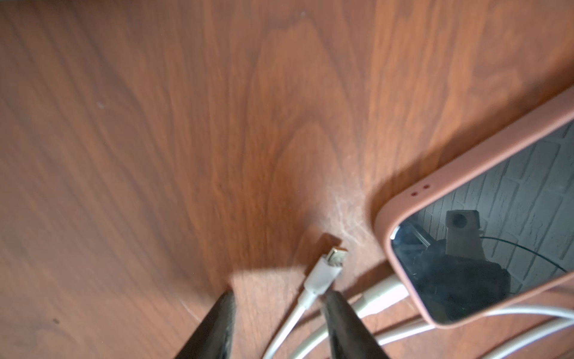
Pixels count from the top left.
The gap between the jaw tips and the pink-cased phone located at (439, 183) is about 3.1 in.
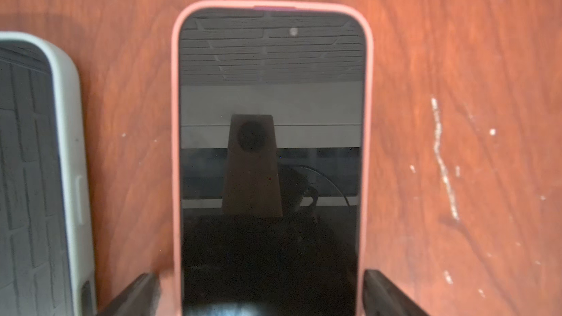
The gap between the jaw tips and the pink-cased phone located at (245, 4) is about 4.0 in.
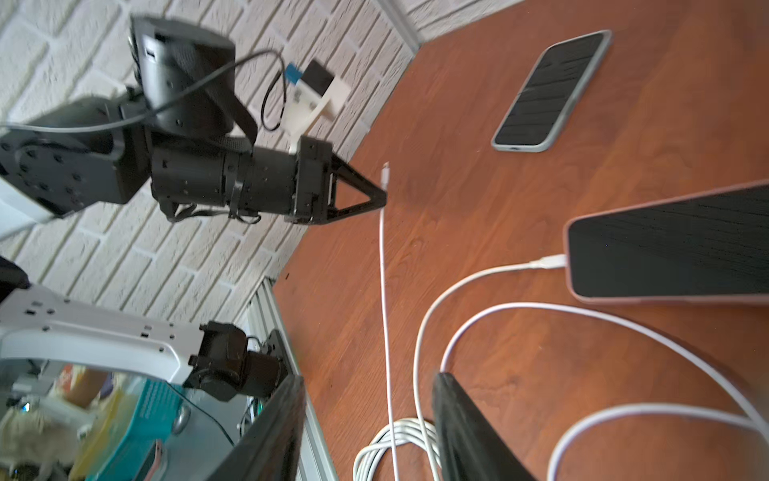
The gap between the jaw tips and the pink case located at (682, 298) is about 8.7 in.
